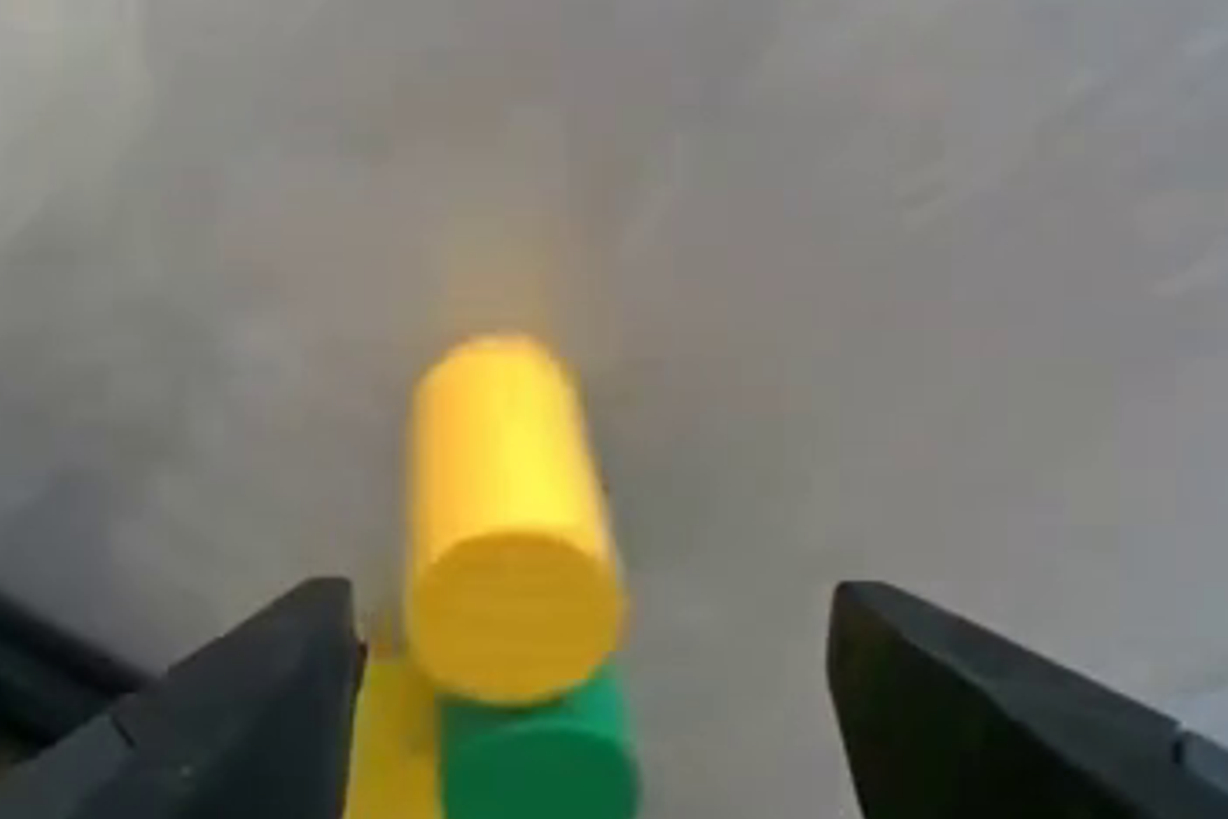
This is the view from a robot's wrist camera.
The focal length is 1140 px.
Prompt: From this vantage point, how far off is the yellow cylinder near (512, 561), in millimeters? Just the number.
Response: 152

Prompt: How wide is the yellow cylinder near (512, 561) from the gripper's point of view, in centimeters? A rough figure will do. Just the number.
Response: 3

